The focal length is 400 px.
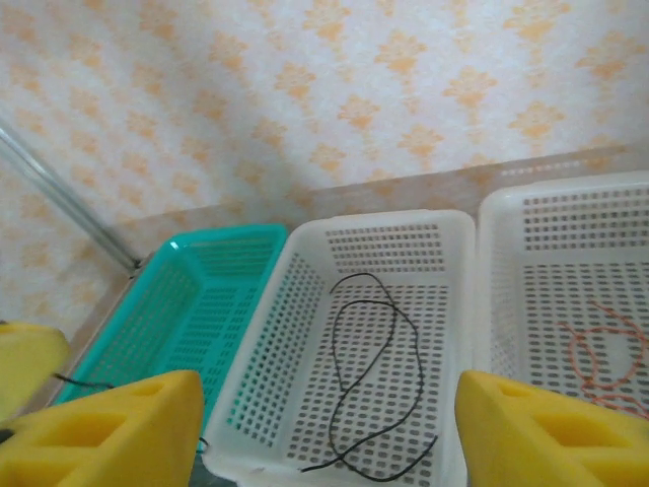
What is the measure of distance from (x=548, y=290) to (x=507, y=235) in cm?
8.3

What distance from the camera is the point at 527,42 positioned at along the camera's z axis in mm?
426

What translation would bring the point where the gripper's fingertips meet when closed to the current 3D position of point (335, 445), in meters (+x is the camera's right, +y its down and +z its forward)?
(0.007, 0.203, 0.364)

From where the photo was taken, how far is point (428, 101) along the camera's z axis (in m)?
0.502

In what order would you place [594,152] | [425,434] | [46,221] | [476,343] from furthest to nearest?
[46,221], [594,152], [425,434], [476,343]

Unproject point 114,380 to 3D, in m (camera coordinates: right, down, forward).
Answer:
(-0.321, 0.210, 0.588)

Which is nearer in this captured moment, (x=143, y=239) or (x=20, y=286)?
(x=20, y=286)

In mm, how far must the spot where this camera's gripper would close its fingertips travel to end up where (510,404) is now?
39

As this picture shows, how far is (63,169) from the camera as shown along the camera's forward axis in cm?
76.8

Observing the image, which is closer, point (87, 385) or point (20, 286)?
point (87, 385)

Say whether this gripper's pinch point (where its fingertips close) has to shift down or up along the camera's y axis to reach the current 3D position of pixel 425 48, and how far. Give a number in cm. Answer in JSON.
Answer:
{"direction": "up", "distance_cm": 25.7}

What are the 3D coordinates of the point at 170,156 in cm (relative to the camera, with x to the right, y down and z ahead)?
(-27.0, -14.3, 67.6)

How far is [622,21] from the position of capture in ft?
1.294

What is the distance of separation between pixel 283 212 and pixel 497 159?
362 millimetres

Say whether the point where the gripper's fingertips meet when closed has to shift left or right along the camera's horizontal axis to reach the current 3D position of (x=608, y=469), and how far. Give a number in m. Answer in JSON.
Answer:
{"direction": "right", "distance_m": 0.041}

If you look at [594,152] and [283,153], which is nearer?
[594,152]

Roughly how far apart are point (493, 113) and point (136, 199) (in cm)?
66.0

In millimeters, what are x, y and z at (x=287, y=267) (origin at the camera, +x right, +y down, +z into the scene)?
(-58, 38, 560)

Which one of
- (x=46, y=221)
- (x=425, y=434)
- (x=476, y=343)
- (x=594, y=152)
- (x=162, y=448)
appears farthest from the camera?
(x=46, y=221)

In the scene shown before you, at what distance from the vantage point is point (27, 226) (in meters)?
0.750

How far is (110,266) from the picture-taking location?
899mm

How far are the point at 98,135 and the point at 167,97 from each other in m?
0.181

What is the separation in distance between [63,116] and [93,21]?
210 mm

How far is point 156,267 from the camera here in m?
0.679

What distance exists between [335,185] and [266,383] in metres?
0.317

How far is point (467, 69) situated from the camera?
1.513 ft

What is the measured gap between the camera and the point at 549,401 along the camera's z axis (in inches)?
2.92
